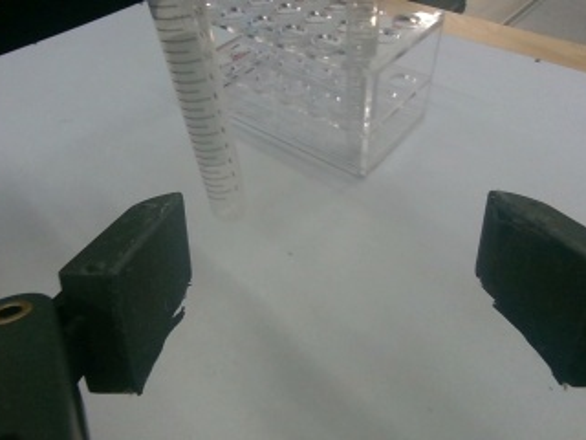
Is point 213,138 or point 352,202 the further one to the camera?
point 352,202

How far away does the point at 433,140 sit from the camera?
0.268 m

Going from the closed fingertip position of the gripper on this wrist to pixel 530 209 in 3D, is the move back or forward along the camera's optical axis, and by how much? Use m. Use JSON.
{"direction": "back", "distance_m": 0.029}

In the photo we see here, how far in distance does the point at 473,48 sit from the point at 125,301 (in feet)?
1.239

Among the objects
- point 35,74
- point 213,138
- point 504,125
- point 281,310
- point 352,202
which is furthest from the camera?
point 35,74

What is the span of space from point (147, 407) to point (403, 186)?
0.584 feet

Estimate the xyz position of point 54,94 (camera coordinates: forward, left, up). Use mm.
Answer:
(334, 197, 104)

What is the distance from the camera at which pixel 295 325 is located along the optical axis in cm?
18.5

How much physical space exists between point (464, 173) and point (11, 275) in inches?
10.39

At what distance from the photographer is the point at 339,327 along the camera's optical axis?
183 millimetres

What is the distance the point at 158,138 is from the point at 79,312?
23.7 centimetres

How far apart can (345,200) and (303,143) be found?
0.195 ft

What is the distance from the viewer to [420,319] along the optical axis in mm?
182

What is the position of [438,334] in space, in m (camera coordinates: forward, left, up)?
(0.178, -0.066, -0.052)

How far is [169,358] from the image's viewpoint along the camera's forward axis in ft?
0.584

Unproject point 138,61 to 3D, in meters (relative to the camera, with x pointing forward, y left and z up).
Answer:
(0.367, 0.141, 0.145)

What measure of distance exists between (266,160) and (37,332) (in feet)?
0.694

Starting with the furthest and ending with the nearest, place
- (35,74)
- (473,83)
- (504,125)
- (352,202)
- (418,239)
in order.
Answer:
(35,74) → (473,83) → (504,125) → (352,202) → (418,239)

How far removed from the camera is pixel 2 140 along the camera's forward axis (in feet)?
0.964

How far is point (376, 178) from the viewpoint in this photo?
0.247 metres

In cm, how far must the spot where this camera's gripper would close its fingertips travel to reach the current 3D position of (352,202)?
12.6

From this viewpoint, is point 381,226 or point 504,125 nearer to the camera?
point 381,226

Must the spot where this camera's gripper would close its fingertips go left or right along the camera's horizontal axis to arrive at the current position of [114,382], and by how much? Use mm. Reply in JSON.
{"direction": "left", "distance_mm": 44}

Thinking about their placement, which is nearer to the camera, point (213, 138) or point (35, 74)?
point (213, 138)

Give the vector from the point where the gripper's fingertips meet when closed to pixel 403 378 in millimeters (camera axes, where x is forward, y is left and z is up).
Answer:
(54, -34, -60)

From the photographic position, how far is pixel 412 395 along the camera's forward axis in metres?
0.161

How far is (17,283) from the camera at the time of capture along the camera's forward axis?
0.686 ft
